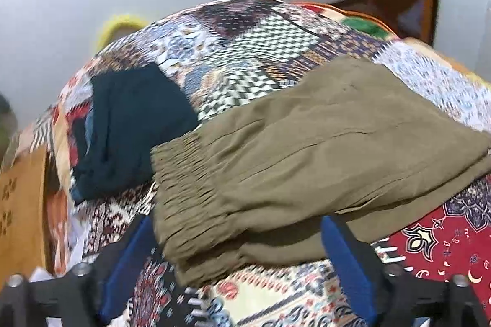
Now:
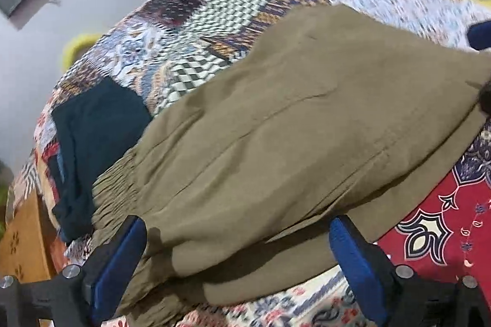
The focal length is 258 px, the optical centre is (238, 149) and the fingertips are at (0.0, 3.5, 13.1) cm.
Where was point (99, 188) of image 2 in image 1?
[158, 157]
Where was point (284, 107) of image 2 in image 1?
[340, 134]
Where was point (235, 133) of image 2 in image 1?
[307, 143]
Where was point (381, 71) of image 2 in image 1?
[408, 126]
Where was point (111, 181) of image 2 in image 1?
[170, 154]
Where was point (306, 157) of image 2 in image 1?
[356, 170]
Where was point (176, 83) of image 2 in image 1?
[231, 89]
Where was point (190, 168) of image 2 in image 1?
[267, 158]
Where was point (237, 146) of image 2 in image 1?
[307, 150]
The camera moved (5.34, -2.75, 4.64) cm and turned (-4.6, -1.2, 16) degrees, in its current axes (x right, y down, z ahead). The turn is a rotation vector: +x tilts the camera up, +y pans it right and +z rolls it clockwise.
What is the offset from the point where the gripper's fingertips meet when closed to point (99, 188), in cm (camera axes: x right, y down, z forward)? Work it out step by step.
In image 1: (158, 157)
Lens distortion: too large to triangulate
Depth by eye ≈ 21.3 cm
Right of the camera ≈ -12.8 cm
Down from the camera ≈ 3.6 cm
Offset = (right, down, depth) − fingertips = (-12.8, 3.6, 21.3) − (0.0, 3.5, 13.1) = (-12.8, 0.1, 8.2) cm
Between the fingers? no
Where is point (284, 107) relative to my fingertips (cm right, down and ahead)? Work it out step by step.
In image 1: (340, 134)
Lens distortion: too large to triangulate
Depth by eye ≈ 15.4 cm
Right of the camera = (x − centre x) × depth ÷ focal length = (284 − 238) × 15.4 ÷ 258 = 2.7 cm
Down from the camera = (y − centre y) × depth ÷ focal length = (107 − 149) × 15.4 ÷ 258 = -2.5 cm
Offset = (right, down, depth) − fingertips = (2.7, -2.5, 15.4) − (0.0, 3.5, 13.1) = (2.7, -6.0, 2.3) cm
Between the fingers? no
